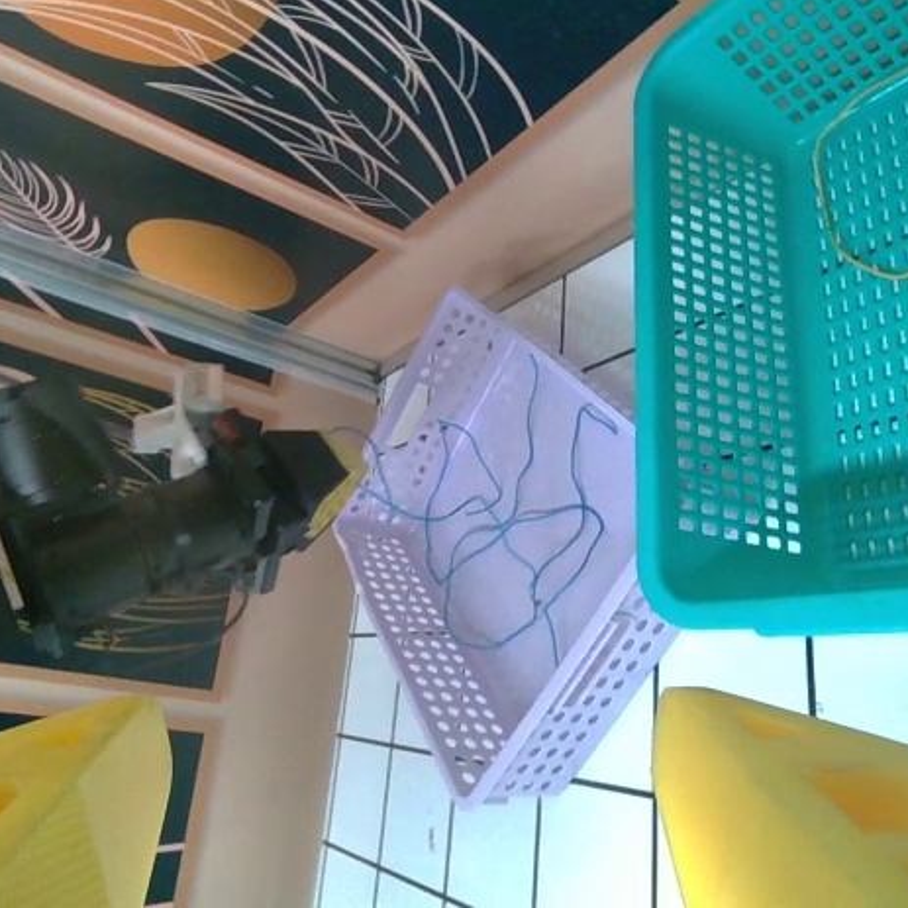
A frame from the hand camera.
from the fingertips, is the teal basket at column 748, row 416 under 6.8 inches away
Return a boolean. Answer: False
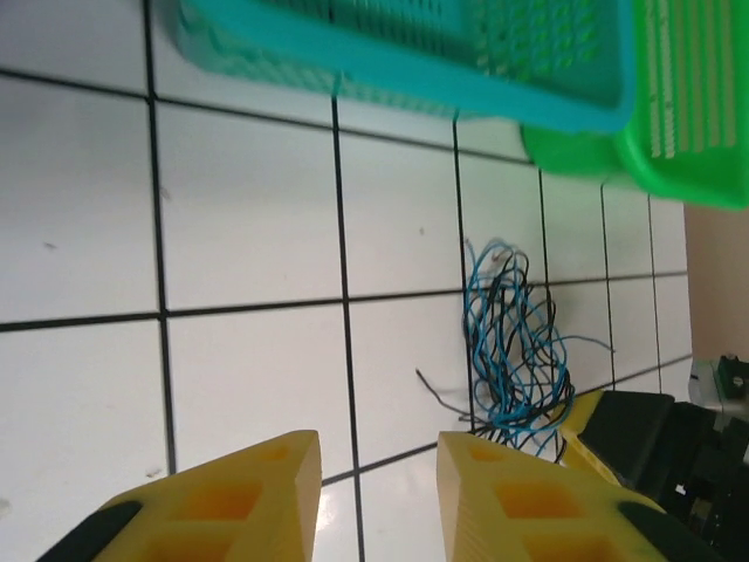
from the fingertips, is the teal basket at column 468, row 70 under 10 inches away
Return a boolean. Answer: True
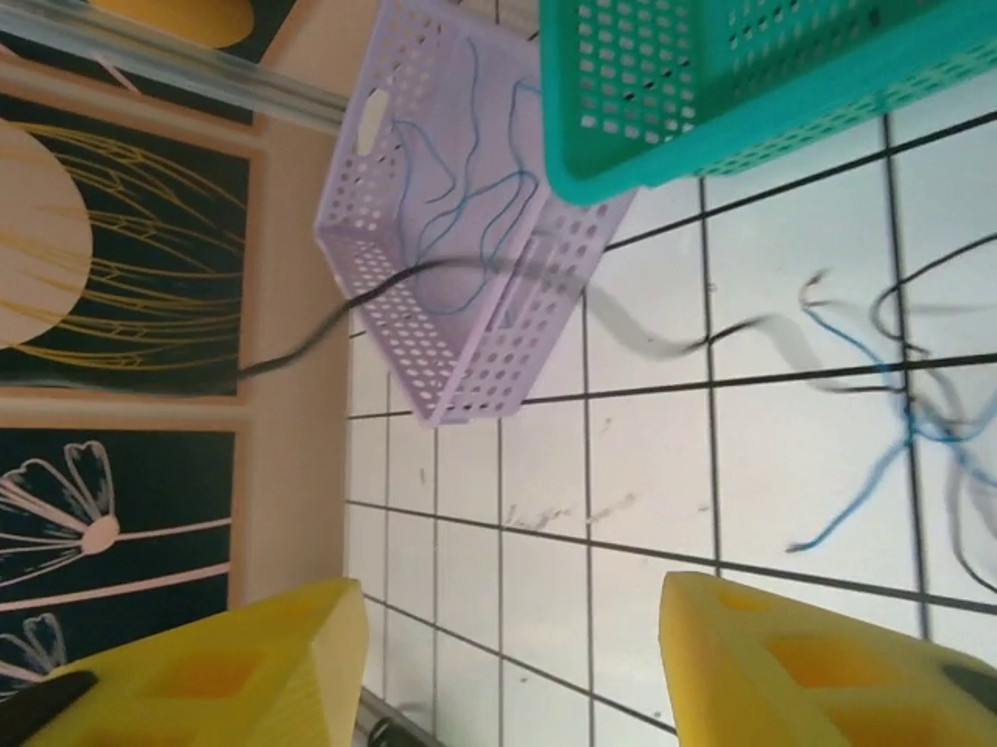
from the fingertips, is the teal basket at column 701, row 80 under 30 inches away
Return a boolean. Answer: True
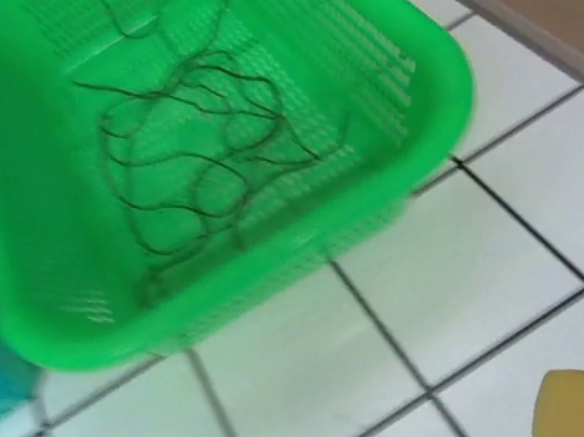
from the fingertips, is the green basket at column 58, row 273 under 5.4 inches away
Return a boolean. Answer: False
